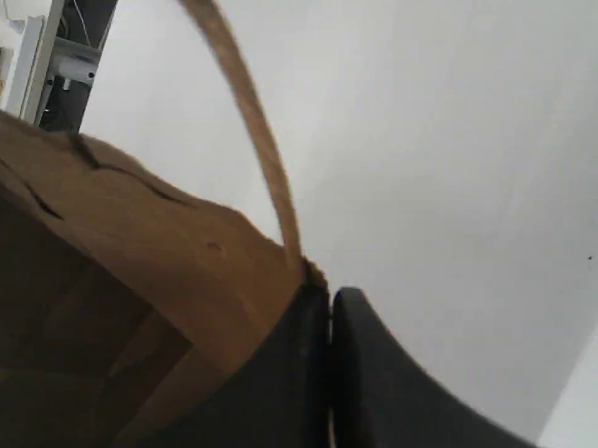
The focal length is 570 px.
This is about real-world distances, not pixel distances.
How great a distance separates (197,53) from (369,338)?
2.087 ft

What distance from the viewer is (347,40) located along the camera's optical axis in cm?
46.4

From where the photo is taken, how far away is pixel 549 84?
1.059ft

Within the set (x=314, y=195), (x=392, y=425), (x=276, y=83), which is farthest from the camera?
(x=276, y=83)

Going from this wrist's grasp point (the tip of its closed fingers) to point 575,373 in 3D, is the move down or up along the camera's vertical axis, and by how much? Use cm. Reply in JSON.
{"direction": "down", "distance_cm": 5.7}

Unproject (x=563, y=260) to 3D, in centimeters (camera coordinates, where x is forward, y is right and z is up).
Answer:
(31.0, 14.7, -2.0)

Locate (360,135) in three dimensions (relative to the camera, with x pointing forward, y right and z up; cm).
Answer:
(44.2, 4.9, 7.0)

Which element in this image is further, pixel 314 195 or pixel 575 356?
pixel 314 195

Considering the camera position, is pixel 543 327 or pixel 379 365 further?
pixel 543 327

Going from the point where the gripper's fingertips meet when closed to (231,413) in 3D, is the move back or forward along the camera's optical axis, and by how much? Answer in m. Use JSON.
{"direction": "back", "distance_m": 0.052}

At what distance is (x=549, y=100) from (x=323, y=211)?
0.202 m

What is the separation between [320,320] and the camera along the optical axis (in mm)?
101

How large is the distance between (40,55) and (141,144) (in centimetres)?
141.1

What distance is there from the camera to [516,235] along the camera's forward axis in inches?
13.11

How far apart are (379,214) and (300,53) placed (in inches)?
7.26

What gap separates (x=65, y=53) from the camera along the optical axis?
2.090 m

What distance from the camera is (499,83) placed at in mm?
349

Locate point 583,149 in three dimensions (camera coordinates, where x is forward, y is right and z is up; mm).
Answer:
(305, 157, 41)

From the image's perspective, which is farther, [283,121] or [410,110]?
[283,121]

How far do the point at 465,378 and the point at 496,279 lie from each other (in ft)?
0.212

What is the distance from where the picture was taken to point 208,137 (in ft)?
2.077

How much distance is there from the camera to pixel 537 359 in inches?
12.50

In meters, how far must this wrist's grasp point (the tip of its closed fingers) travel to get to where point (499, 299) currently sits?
0.245

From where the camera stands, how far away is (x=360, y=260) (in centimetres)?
43.0

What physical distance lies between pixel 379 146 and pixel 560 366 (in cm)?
19.8

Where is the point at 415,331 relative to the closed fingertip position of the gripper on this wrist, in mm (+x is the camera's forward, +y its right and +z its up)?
(262, 72, -50)

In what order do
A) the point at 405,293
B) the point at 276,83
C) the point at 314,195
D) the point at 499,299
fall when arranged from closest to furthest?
the point at 499,299
the point at 405,293
the point at 314,195
the point at 276,83
